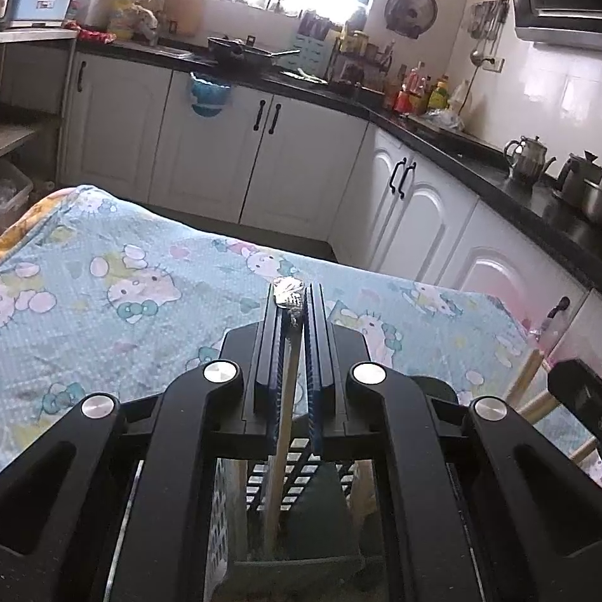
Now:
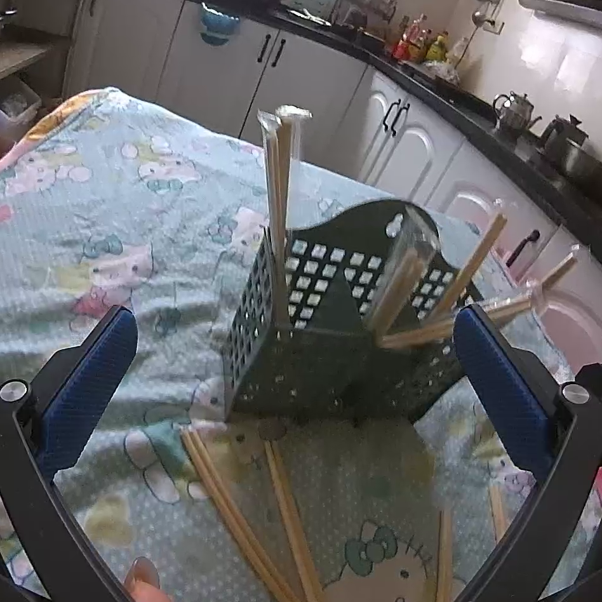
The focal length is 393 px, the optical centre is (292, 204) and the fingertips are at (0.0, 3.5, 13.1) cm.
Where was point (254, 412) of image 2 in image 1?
[240, 594]
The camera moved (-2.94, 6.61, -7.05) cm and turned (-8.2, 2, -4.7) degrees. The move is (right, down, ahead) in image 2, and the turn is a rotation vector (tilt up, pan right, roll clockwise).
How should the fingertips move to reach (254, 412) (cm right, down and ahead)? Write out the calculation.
Same point in image 1: (240, 594)
Lens distortion: too large to triangulate
Estimated depth: about 24.9 cm
Right of the camera: about -2.7 cm
Down from the camera: about 14.7 cm
From the fingertips = (right, down, depth) - fingertips = (-2.7, 14.7, 24.9) - (0.0, 3.5, 13.1) = (-2.7, 11.2, 11.8) cm
Between the fingers? no
